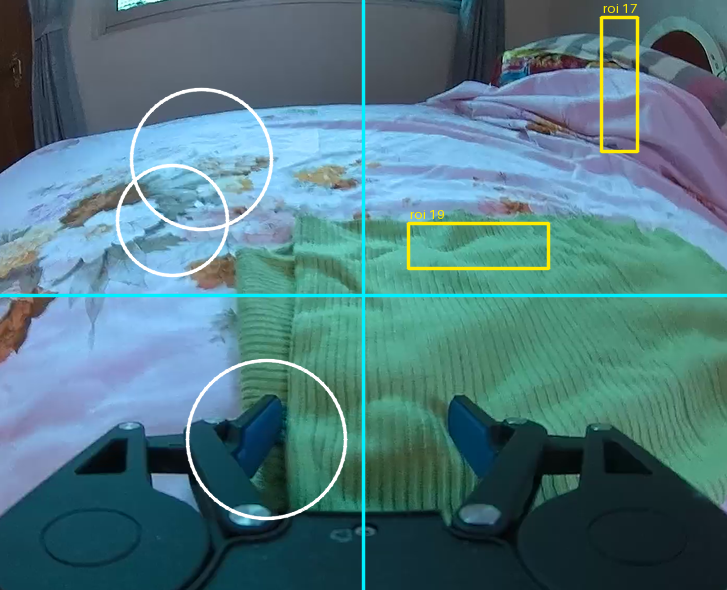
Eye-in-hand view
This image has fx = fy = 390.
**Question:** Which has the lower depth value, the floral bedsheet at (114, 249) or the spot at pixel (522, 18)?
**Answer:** The floral bedsheet at (114, 249).

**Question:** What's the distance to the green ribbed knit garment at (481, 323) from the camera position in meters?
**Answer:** 0.20m.

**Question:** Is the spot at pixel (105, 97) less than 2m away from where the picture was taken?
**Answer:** Yes.

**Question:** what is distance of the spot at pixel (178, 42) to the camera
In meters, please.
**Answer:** 1.22m.

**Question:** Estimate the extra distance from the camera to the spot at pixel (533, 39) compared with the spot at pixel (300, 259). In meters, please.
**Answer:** 1.16m.

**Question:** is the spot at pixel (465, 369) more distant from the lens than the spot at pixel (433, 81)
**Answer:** No.

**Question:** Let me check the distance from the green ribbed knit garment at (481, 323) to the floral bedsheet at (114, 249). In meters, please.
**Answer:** 0.28m.

